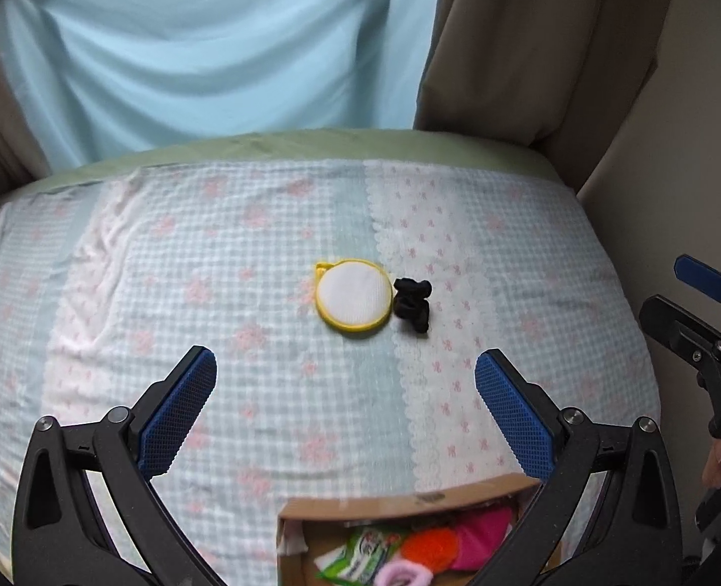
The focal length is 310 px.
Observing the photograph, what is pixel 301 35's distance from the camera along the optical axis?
0.539 m

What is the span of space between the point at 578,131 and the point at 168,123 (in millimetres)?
1132

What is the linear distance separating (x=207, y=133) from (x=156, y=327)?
0.637 meters

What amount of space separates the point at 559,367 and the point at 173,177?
0.756 metres

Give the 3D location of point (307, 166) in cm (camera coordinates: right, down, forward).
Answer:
(-9.6, -22.8, 52.3)

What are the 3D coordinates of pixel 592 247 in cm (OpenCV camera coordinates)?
(50.2, -8.4, 52.6)

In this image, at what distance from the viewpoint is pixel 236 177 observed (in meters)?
0.497

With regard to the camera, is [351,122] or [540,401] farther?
[351,122]

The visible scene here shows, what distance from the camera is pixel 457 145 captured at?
0.610 m

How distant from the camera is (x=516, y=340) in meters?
0.428

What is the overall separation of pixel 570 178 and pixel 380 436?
33.65 inches

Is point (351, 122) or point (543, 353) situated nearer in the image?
point (543, 353)

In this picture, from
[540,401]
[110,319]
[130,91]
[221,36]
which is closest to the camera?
[540,401]

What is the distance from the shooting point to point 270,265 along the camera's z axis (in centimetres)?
43.8

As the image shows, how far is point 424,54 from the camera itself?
24.09 inches

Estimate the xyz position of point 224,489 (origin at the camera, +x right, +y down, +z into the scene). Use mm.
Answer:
(-163, 249, 300)

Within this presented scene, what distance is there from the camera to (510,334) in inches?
16.98

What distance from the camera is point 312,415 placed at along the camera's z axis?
1.183 ft

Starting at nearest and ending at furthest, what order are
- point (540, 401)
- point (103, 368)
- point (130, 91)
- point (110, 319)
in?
point (540, 401) < point (103, 368) < point (110, 319) < point (130, 91)

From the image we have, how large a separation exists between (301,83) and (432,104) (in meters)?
0.347

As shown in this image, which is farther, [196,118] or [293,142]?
[196,118]

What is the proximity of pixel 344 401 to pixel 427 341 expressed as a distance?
139 millimetres

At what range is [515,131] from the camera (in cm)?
62.4
